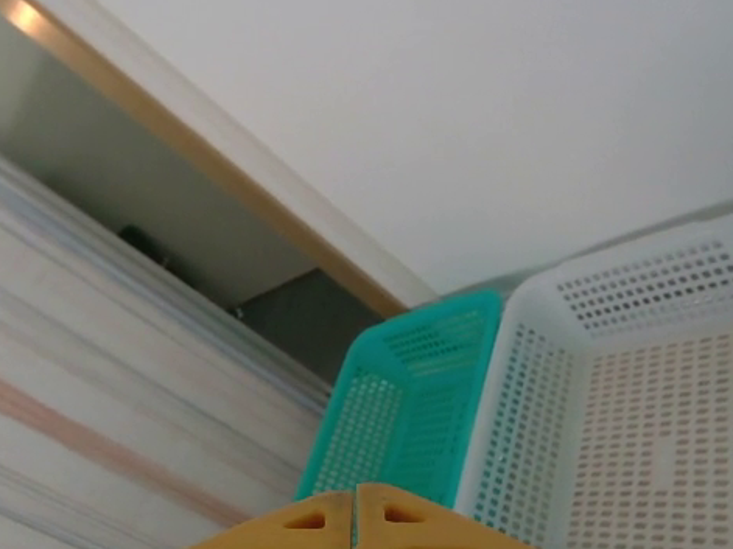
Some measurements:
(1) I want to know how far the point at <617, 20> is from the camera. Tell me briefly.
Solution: In camera coordinates, the point at <617, 20> has a depth of 0.488 m.
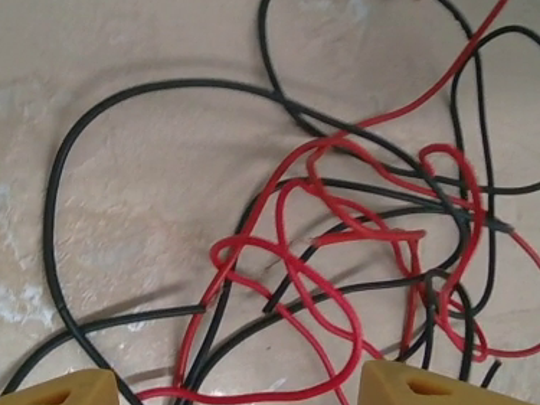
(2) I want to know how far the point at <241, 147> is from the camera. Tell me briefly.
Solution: In camera coordinates, the point at <241, 147> has a depth of 0.217 m.
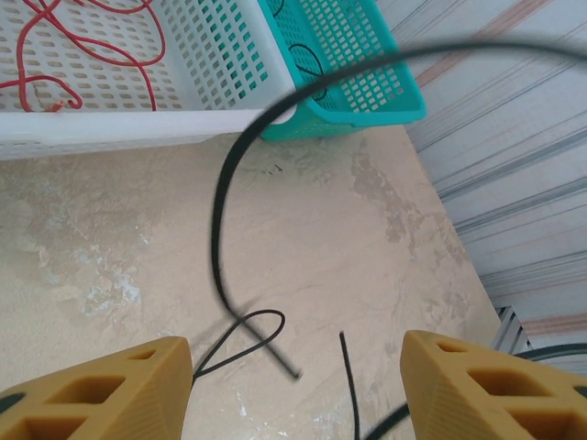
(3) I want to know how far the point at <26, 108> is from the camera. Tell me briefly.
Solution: In camera coordinates, the point at <26, 108> has a depth of 0.259 m.
